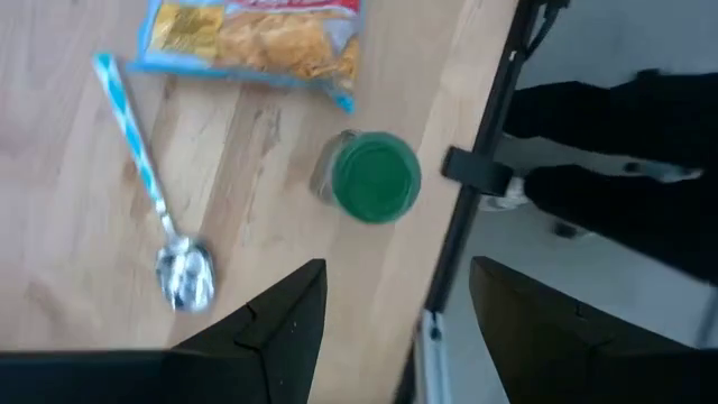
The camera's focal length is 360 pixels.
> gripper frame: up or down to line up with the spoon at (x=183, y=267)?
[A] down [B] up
A
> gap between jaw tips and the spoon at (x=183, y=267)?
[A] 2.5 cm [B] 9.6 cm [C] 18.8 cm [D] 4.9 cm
C
